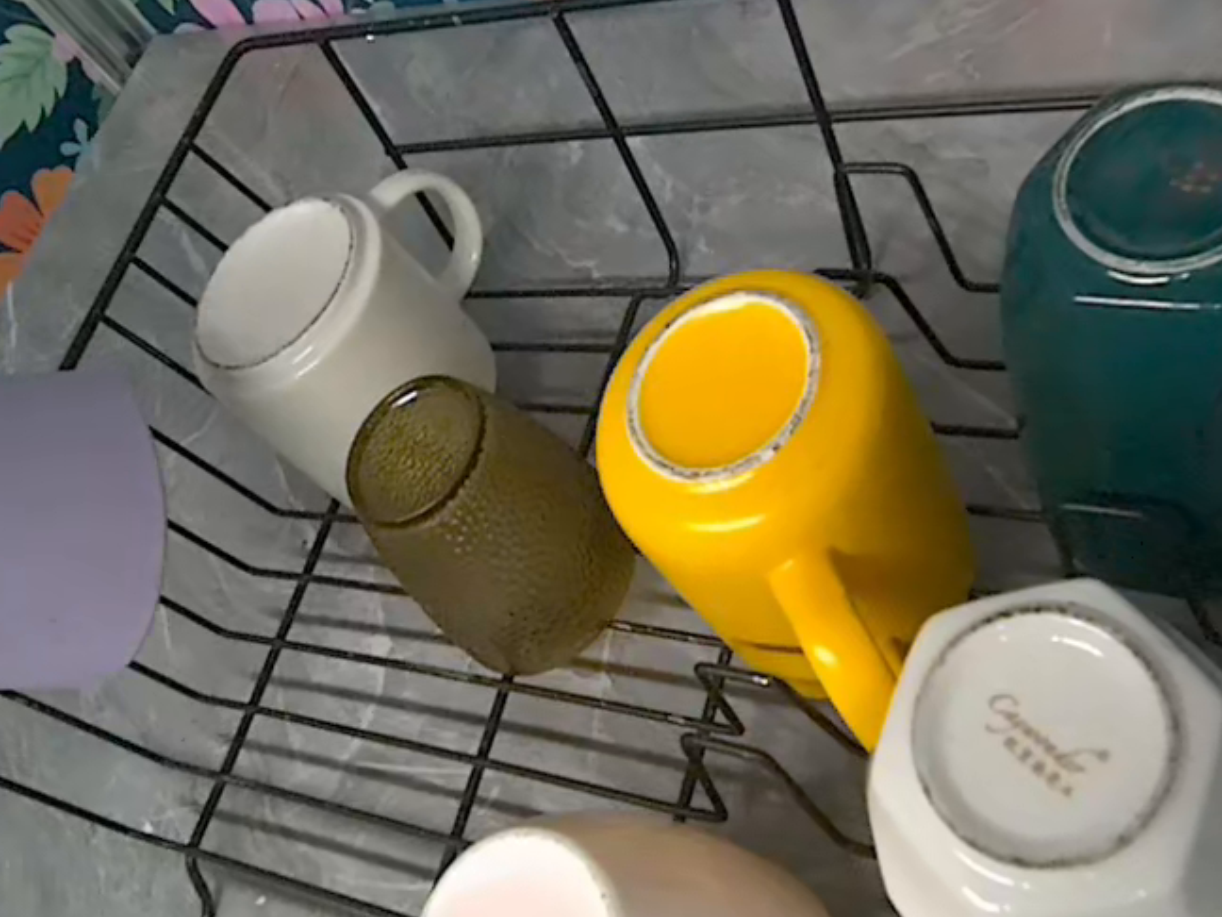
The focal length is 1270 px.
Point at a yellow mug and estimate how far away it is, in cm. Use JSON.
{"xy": [766, 446], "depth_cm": 29.4}
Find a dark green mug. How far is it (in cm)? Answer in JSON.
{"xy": [1207, 225], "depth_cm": 25.5}
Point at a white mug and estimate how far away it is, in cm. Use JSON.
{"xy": [327, 319], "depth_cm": 42.6}
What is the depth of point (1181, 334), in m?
0.257
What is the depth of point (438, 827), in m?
0.439
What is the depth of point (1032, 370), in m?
0.289
